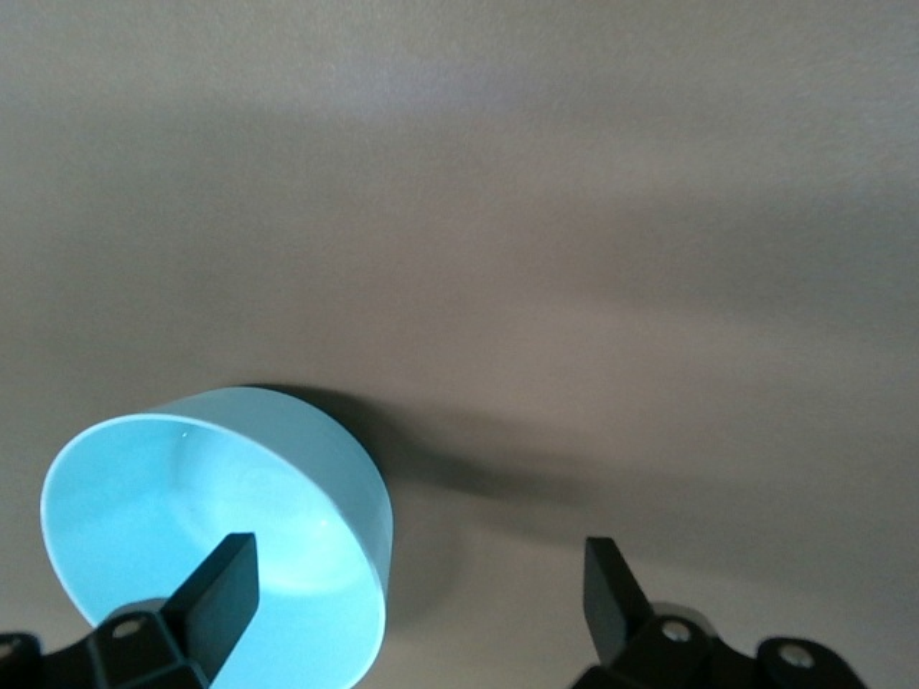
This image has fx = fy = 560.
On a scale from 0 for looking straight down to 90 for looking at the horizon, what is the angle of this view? 24 degrees.
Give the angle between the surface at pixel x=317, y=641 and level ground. 67 degrees.
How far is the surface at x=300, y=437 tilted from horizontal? 76 degrees.
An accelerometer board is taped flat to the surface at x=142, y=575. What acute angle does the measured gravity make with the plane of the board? 17 degrees.
